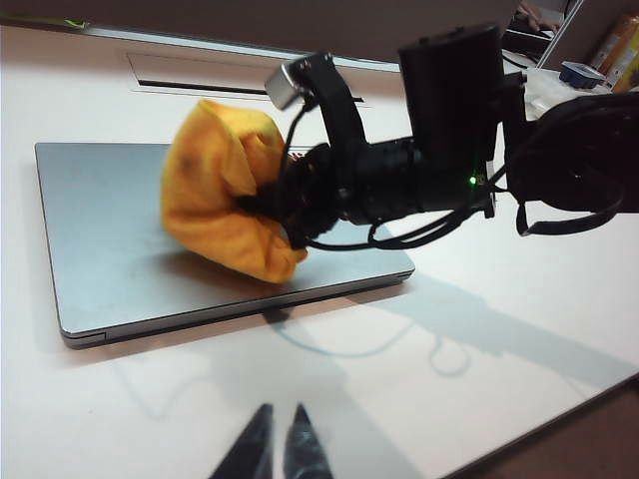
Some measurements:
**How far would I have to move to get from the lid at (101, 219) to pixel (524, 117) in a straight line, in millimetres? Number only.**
340

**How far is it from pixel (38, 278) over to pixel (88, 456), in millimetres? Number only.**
150

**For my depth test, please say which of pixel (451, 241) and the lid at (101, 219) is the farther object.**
pixel (451, 241)

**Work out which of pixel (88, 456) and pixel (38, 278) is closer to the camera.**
pixel (88, 456)

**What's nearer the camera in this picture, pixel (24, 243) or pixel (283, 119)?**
pixel (24, 243)

